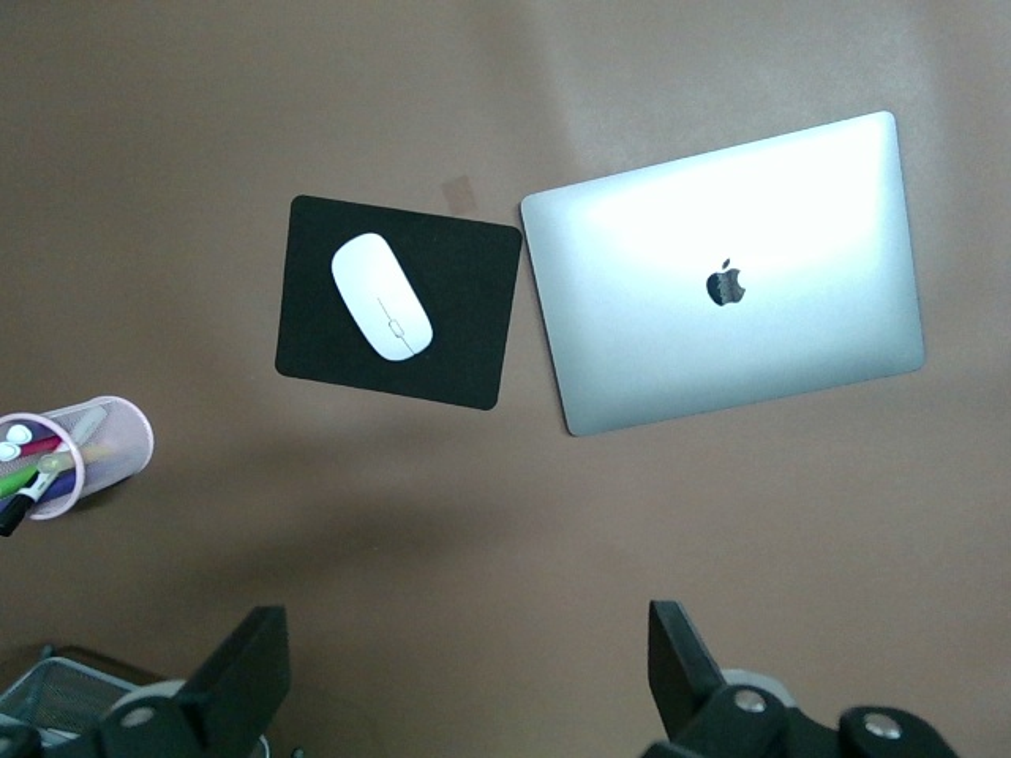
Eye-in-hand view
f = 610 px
From the image, the width of the silver-grey laptop is estimated at 0.21 meters.
The maximum extent of the silver-grey laptop is roughly 0.30 meters.
